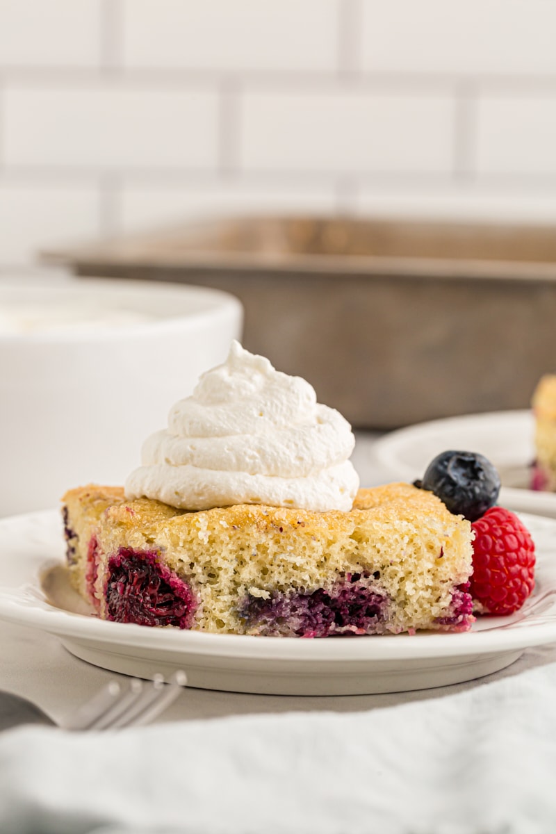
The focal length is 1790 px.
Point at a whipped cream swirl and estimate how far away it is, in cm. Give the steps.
Position in the image: (249, 445)
Endpoints: (143, 447), (354, 441)
Size in pixels = √((354 − 143)² + (447 − 441)²) = 211 px
Actual size ≈ 4.2 cm
Depth = focal length × actual size / size in pixels = 1790 × 4.2 / 211 = 35.6 cm
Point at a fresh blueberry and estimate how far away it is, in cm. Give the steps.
Position in the image: (463, 483)
Endpoints: (427, 467), (497, 497)
Size in pixels = √((497 − 427)² + (497 − 467)²) = 76 px
Actual size ≈ 1.6 cm
Depth = focal length × actual size / size in pixels = 1790 × 1.6 / 76 = 37.7 cm
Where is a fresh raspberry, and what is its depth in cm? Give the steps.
Position in the image: (502, 562)
Endpoints: (501, 507), (502, 614)
Size in pixels = √((502 − 501)² + (614 − 507)²) = 107 px
Actual size ≈ 2.1 cm
Depth = focal length × actual size / size in pixels = 1790 × 2.1 / 107 = 35.1 cm
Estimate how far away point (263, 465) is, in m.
0.351
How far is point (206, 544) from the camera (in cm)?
33.5
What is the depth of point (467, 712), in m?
0.308
